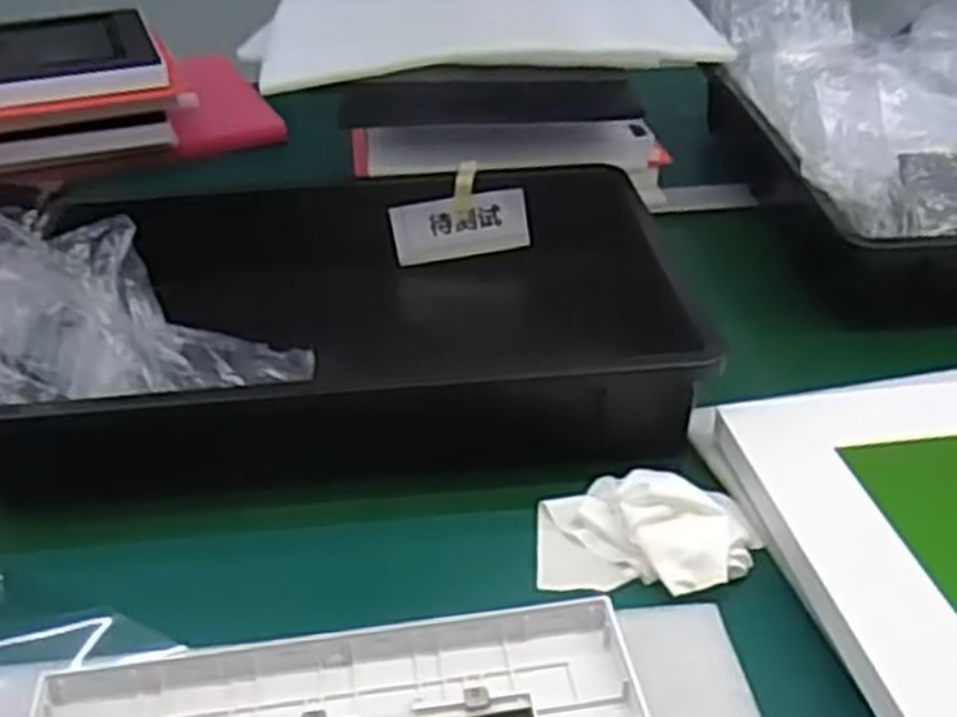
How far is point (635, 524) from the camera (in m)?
0.50
